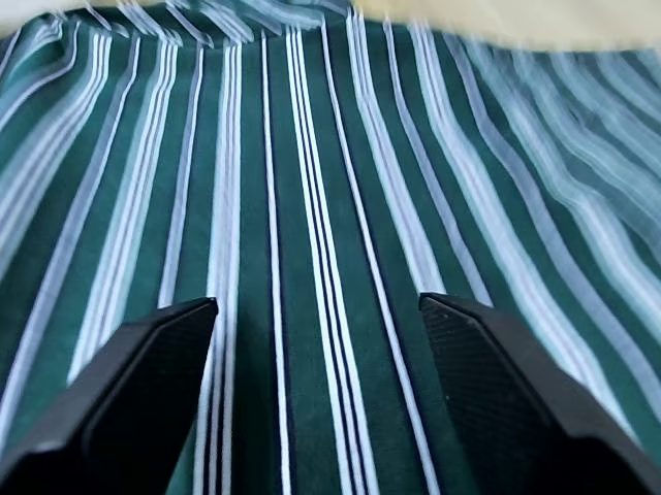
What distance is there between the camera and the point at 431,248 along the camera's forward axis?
141 millimetres

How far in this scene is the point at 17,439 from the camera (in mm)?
95

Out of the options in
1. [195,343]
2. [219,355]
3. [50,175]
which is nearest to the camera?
[195,343]

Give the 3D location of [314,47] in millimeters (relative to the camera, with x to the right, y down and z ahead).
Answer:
(-12, -153, 219)

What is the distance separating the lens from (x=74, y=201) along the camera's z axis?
14.3cm

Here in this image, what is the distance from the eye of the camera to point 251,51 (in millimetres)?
218

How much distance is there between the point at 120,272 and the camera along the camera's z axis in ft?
0.415

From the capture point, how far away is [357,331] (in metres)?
0.116

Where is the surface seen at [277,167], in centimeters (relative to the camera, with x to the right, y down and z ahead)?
(-2.8, -5.1, 16.3)

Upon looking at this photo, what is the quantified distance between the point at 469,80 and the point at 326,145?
0.383 ft

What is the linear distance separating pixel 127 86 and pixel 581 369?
0.281m

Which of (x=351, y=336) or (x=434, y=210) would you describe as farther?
(x=434, y=210)

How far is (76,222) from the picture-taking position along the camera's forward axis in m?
0.137

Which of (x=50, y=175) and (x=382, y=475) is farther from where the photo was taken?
(x=50, y=175)

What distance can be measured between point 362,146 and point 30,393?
6.91 inches

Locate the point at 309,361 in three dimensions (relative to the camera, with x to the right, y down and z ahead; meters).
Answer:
(-0.008, 0.033, 0.109)

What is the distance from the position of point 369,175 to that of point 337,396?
11.0cm

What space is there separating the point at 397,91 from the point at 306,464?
0.689ft

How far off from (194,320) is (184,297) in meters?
0.044

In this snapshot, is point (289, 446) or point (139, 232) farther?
point (139, 232)

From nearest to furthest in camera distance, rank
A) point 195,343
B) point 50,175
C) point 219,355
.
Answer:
point 195,343 → point 219,355 → point 50,175

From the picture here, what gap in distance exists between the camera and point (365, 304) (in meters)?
0.122

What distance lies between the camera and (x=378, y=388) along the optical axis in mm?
105
